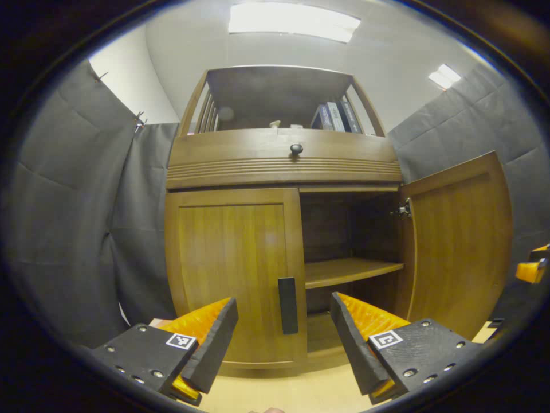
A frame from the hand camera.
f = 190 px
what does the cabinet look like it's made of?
The cabinet looks like it's made of wood.
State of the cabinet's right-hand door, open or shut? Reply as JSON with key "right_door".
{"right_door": "open"}
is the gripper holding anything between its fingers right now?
No, it's empty.
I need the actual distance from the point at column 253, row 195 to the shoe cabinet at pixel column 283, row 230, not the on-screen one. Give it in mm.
100 millimetres
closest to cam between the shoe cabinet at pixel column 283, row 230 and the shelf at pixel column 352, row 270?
The shoe cabinet
